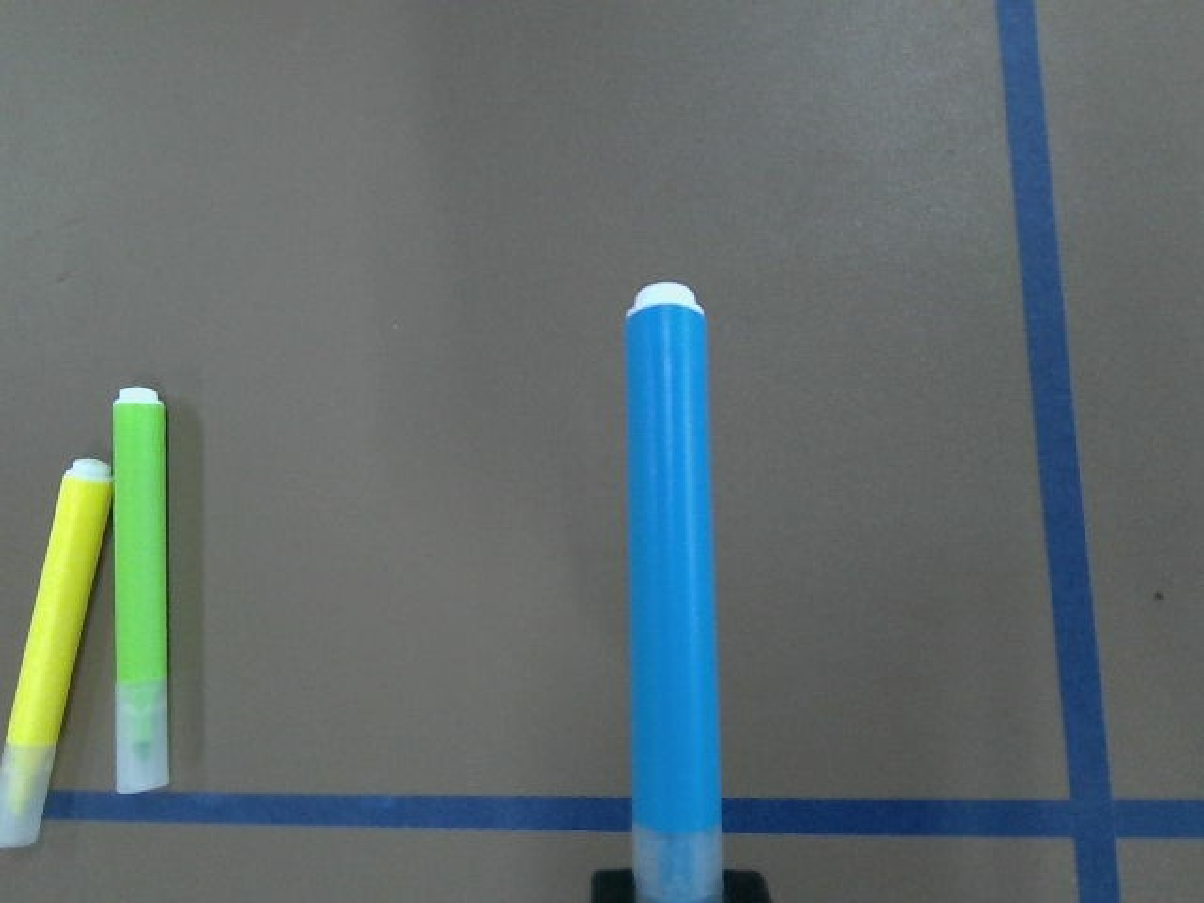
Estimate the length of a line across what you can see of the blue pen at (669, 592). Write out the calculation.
Actual size ≈ 1.4 cm
Edge pixels: (633, 593), (714, 592)
Size in pixels = √((714 − 633)² + (593 − 592)²) = 81 px
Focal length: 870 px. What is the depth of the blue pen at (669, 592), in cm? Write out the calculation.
Distance from the camera = focal length × actual size / size in pixels = 870 × 1.4 / 81 = 15.0 cm
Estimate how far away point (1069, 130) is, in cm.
24.1
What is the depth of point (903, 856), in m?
0.236
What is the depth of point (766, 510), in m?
0.251
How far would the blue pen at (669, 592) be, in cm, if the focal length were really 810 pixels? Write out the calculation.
Distance from the camera = focal length × actual size / size in pixels = 810 × 1.4 / 81 = 14.0 cm
